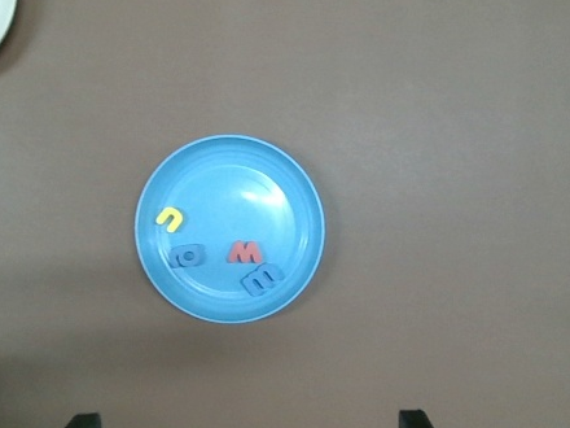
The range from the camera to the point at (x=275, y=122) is 21.6 in.
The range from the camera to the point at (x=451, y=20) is 21.6 in.
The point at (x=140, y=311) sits 21.7 in from the camera.
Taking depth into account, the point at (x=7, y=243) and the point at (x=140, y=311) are 6.5 in apart.
